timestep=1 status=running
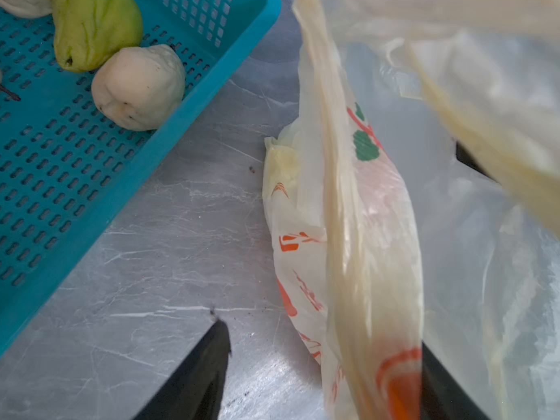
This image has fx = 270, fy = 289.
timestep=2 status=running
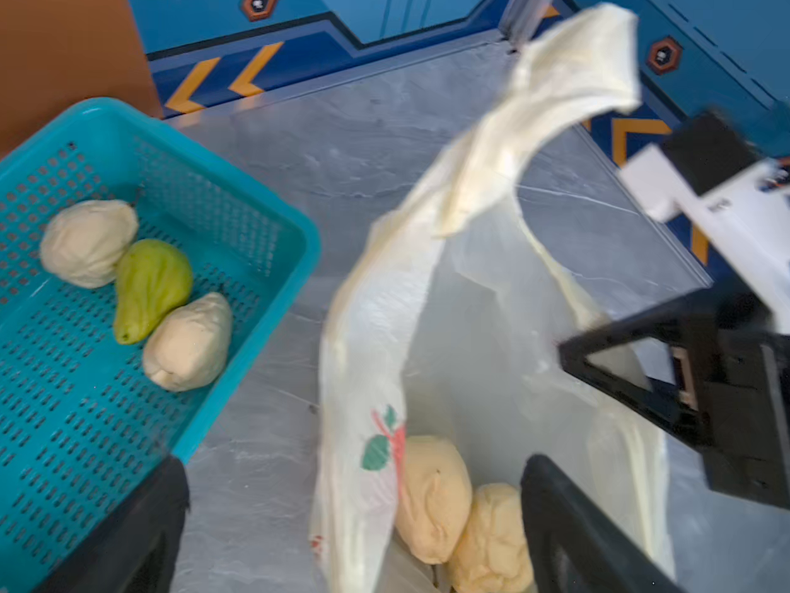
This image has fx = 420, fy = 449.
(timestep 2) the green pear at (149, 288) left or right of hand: left
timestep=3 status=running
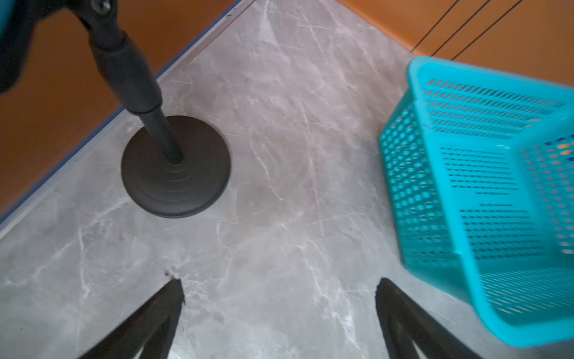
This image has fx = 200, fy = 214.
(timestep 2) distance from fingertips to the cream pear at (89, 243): 14.3 inches
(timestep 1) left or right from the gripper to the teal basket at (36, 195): left
